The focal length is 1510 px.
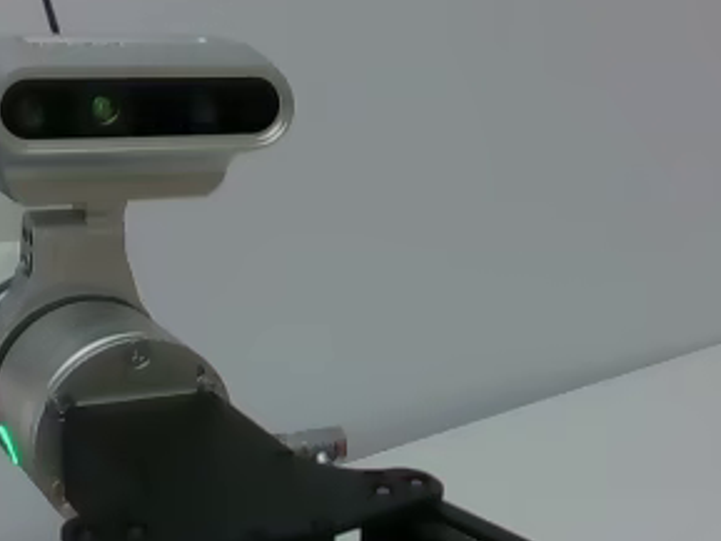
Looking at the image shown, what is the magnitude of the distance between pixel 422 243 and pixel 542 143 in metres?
0.092

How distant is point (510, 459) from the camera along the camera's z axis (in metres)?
0.834

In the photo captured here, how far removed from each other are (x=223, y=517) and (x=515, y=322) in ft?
1.941

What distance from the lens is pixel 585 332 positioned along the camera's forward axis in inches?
36.81

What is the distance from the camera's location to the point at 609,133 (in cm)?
91.1

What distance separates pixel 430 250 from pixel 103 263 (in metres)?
0.470

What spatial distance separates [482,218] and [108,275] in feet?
1.566

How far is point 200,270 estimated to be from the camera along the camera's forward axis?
898mm

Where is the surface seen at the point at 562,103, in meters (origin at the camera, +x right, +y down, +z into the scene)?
(0.119, -0.098, 0.902)

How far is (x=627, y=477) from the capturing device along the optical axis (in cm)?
76.7

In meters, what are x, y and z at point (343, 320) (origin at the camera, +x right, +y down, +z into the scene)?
(-0.011, 0.030, 0.915)

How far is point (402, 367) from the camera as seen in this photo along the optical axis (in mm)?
925

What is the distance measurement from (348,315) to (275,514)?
1.848ft

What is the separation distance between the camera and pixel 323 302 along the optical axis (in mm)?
911

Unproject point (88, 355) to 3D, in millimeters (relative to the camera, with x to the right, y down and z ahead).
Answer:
(-76, 24, 419)

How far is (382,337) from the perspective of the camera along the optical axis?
3.018ft

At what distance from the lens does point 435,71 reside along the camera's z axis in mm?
883

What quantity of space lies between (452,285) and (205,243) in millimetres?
152
